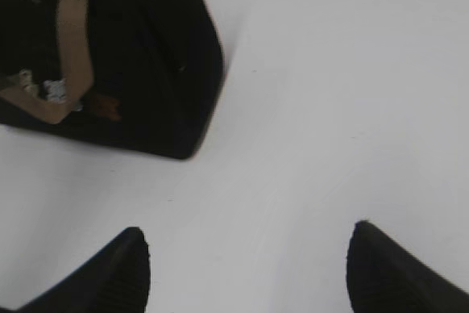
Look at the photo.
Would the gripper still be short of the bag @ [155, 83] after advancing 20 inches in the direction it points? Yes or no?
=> No.
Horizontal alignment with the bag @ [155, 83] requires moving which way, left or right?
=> left
